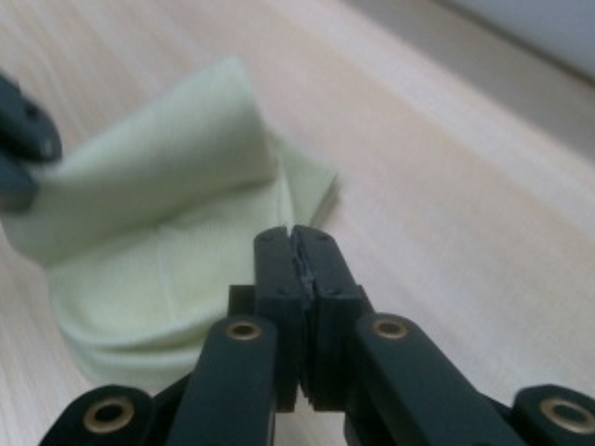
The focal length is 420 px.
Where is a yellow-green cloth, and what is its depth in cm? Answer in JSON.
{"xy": [138, 227], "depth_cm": 13.0}
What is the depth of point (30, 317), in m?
0.14
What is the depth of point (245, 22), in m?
0.21
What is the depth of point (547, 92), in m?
0.16
